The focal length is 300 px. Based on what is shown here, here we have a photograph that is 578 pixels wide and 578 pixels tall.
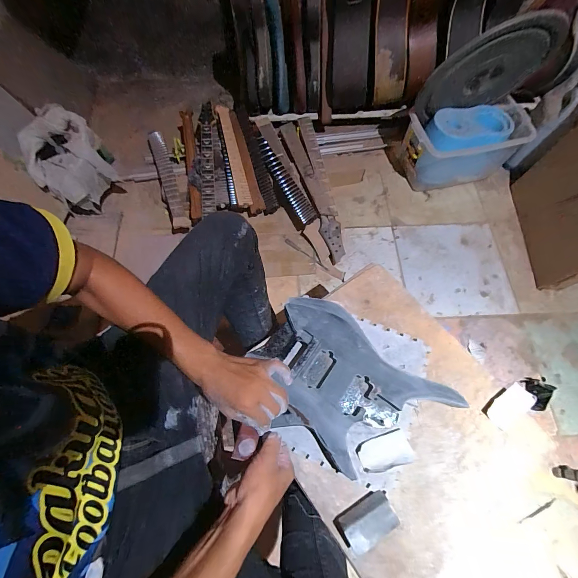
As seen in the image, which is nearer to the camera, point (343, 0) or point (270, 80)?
point (343, 0)

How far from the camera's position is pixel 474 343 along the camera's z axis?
1054 millimetres

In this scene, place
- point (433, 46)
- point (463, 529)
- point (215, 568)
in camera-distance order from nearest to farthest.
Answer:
point (215, 568)
point (463, 529)
point (433, 46)

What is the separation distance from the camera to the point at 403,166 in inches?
52.22

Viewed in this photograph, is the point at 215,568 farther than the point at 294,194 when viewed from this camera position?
No

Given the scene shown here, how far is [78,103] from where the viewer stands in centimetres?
151.2

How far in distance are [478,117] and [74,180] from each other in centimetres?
152.2

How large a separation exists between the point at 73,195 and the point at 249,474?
1138 millimetres

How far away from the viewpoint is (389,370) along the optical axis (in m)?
0.585

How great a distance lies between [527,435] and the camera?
58.6 centimetres

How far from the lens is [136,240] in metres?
1.194

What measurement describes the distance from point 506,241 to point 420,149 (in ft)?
1.703

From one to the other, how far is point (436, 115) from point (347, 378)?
1108 millimetres

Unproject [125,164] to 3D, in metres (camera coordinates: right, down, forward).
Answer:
(-0.702, -0.531, 1.242)

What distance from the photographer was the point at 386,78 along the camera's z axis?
3.946 ft

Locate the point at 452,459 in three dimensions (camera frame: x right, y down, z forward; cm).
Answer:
(31.2, 32.7, 57.5)

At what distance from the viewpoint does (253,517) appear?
1.110ft

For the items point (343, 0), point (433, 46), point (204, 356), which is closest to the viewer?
point (204, 356)

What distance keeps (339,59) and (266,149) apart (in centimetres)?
44.4

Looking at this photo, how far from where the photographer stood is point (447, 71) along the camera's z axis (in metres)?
0.971

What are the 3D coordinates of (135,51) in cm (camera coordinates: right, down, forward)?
(-69.4, -107.0, 131.0)

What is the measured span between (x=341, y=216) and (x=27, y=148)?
114.8 centimetres

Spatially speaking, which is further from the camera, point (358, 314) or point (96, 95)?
point (96, 95)
